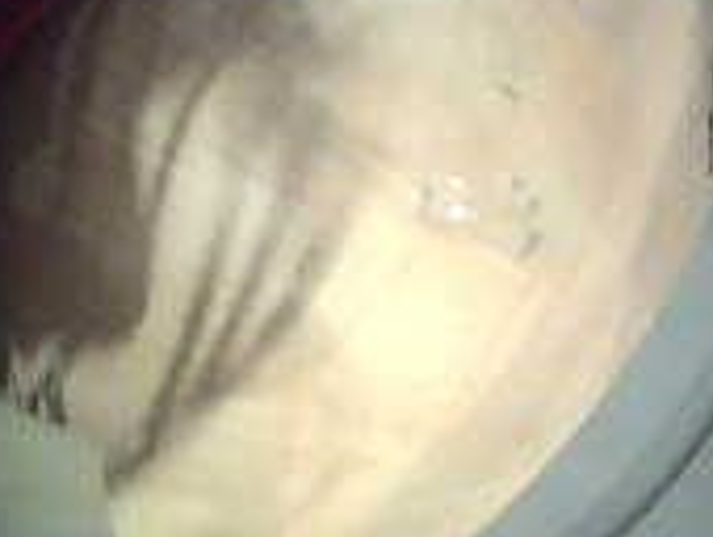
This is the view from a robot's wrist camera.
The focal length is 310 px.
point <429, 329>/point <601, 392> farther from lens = Point <601, 392>.
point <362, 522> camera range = 155 millimeters.
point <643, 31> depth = 75 millimeters.
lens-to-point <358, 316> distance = 91 millimeters.
